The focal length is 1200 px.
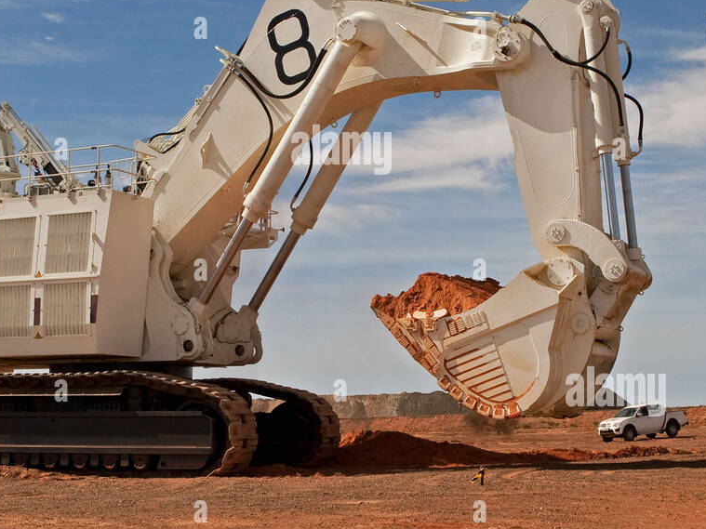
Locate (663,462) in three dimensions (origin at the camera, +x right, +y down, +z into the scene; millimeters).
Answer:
(5504, 3499, 21504)

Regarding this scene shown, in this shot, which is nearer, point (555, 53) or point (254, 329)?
point (555, 53)

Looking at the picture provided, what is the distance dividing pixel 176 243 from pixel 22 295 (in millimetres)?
2848

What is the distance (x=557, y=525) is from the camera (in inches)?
506

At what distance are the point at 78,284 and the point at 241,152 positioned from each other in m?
3.62

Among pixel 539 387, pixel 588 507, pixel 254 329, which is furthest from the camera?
pixel 254 329

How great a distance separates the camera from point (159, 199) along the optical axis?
70.2 feet

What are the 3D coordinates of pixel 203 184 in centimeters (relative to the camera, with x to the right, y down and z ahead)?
(-264, -141, 2101)

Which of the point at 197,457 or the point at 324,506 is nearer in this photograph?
the point at 324,506

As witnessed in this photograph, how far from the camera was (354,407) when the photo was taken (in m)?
58.8

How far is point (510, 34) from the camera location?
18578 mm

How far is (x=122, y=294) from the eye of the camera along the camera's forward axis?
20.8 m

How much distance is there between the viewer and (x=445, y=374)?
18680 mm

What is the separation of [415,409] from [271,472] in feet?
125

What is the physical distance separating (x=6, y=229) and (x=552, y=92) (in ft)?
32.8

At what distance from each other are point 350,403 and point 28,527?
45990 millimetres

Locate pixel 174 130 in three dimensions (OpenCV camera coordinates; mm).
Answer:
(-3288, -2465, 21892)

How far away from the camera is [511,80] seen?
18838 millimetres

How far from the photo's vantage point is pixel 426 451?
73.9 feet

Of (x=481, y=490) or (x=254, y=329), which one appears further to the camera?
(x=254, y=329)

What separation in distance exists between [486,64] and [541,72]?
0.88 meters

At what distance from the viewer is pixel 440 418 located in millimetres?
48963

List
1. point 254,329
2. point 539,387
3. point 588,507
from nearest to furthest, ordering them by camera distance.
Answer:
point 588,507
point 539,387
point 254,329
